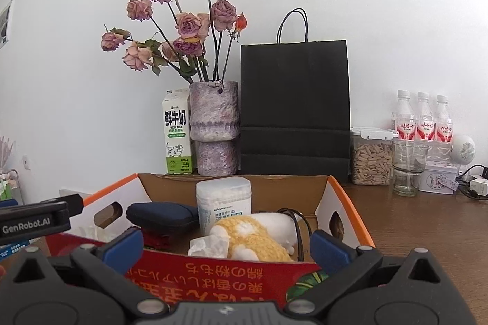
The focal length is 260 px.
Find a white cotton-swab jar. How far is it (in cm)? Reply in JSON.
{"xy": [223, 203], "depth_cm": 30.8}
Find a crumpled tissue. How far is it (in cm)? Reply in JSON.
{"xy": [207, 245], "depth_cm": 25.3}
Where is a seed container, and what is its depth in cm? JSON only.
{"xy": [371, 159], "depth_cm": 51.9}
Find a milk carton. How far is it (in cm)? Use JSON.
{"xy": [177, 131], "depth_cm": 68.8}
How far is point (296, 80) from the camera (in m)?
0.542
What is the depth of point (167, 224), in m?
0.274
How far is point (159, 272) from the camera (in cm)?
19.9
